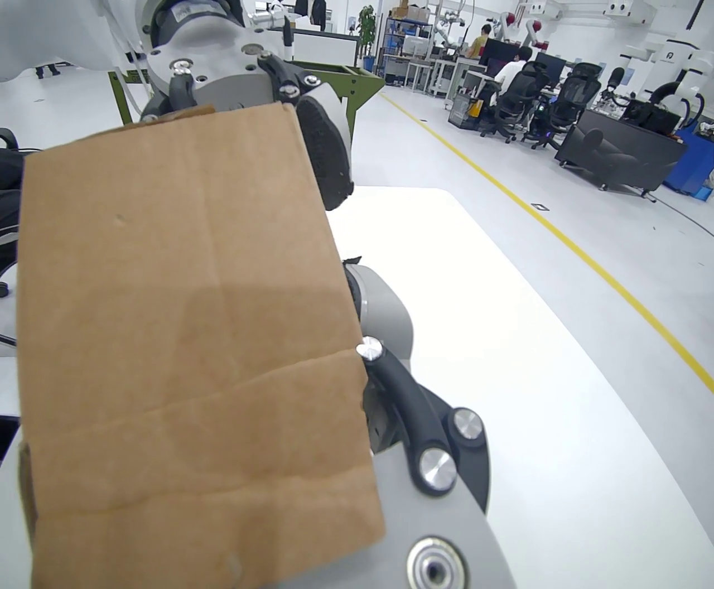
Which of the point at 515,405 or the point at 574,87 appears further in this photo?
the point at 574,87

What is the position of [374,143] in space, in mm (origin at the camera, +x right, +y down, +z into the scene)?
(356, -1617, 3043)

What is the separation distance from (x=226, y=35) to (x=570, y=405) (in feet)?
1.41

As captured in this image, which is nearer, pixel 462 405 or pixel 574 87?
pixel 462 405

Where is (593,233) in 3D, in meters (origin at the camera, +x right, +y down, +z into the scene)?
(2.013, -0.405, 2.006)

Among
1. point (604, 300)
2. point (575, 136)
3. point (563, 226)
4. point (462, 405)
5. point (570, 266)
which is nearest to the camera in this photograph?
point (462, 405)

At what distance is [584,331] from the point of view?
4.044ft

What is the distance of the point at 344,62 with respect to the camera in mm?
1460

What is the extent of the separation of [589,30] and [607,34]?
360 millimetres

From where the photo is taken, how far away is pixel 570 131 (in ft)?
9.77

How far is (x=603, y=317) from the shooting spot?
131.2cm

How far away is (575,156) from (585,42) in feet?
11.68

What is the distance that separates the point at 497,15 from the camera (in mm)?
4668

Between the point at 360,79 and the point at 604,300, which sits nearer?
the point at 360,79

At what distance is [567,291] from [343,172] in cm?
183.3

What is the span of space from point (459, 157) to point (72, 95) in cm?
462.8

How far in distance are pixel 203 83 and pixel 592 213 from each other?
3.25 metres

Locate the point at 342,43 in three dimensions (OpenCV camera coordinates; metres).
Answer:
(0.005, -1.313, 1.400)

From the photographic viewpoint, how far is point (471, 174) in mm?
2646

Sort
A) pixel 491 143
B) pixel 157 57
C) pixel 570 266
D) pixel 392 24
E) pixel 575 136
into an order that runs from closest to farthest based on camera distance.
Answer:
pixel 157 57 → pixel 570 266 → pixel 575 136 → pixel 491 143 → pixel 392 24

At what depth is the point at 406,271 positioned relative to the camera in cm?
40.1

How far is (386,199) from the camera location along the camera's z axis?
55.5cm

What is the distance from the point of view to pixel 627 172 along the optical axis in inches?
105.90
